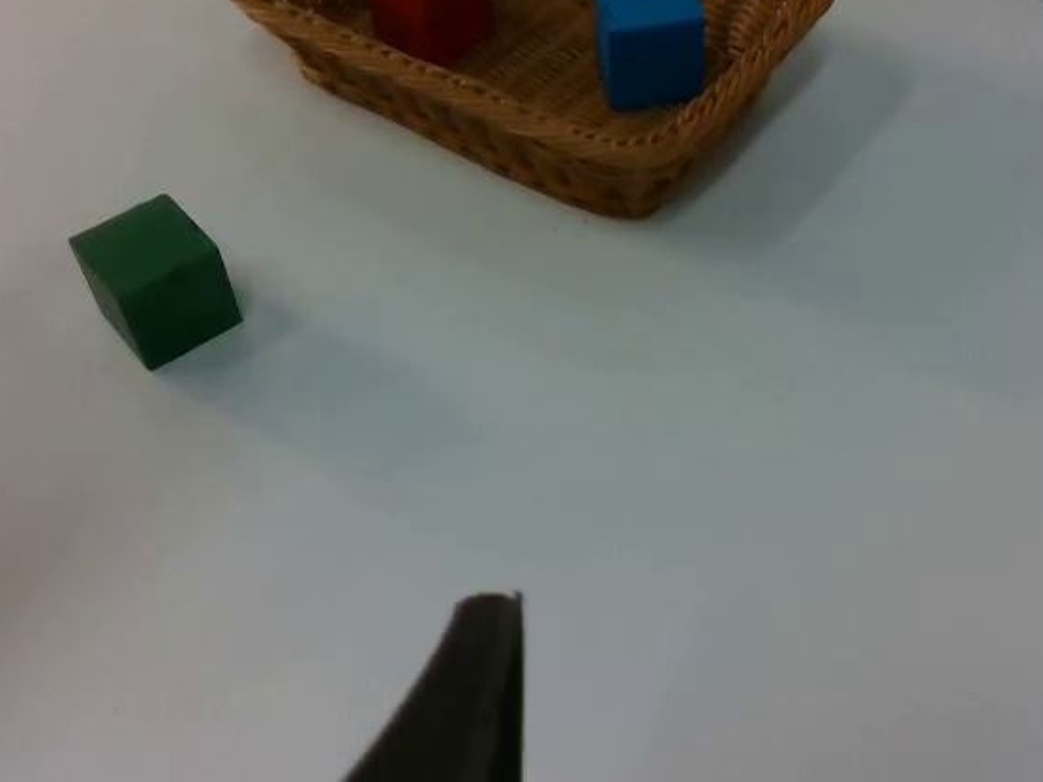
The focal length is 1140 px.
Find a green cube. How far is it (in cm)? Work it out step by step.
Position in the image: (158, 280)
Edge pixels: (125, 212), (193, 348)
Apparent size = √((193 - 125)² + (348 - 212)²) = 152 px
Actual size ≈ 6.8 cm
Depth = focal length · actual size / apparent size = 1140 · 6.8 / 152 = 51.0 cm
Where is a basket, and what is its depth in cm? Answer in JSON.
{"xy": [550, 145], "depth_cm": 53.0}
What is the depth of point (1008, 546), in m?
0.444
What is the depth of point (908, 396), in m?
0.495
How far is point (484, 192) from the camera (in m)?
0.593
